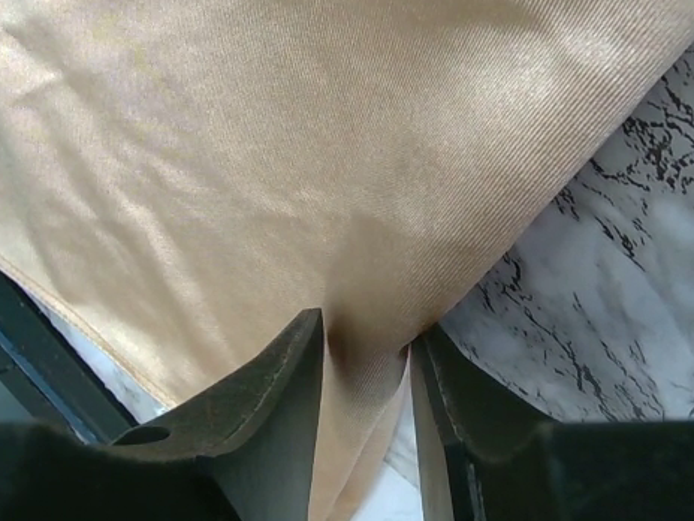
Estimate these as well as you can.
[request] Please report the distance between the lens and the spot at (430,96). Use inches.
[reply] ~4in
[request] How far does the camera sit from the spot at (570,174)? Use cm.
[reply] ~10cm
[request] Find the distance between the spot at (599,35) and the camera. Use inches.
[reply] ~3in
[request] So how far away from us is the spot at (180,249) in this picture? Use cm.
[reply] ~19cm
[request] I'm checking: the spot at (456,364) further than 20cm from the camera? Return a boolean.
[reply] False
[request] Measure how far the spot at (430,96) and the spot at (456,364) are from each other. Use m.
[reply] ~0.05m
